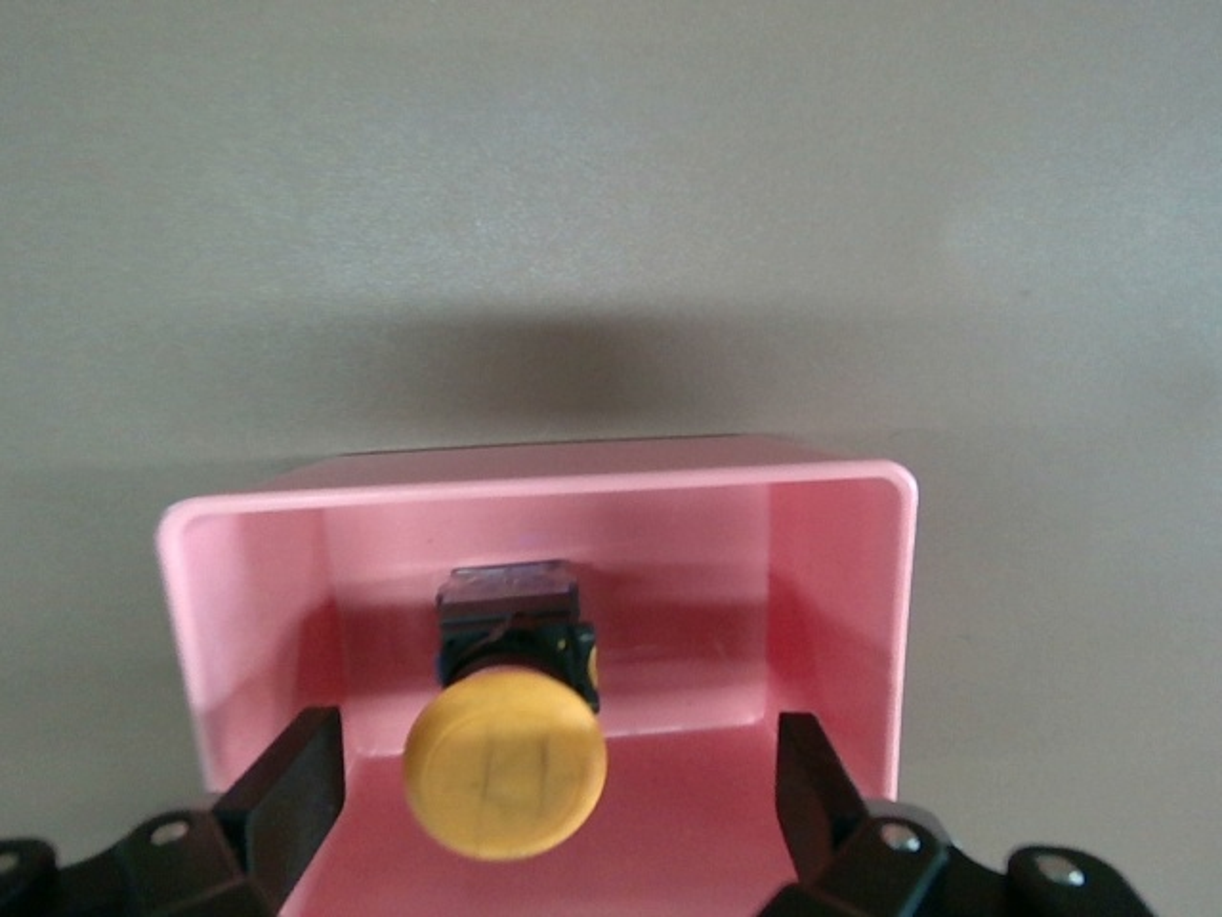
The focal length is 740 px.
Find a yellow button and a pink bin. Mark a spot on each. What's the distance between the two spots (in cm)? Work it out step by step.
Yellow button: pixel (506, 753), depth ≈ 13.5 cm
Pink bin: pixel (745, 562), depth ≈ 21.9 cm
Difference across the image ≈ 6.3 cm
Depth difference = 21.9 - 13.5 = 8.4 cm
Total distance = √(difference across the image² + depth difference²) = √(6.3² + 8.4²) = 10.5 cm
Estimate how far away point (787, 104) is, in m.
0.195
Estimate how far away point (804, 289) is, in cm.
20.6
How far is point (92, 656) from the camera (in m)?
0.205
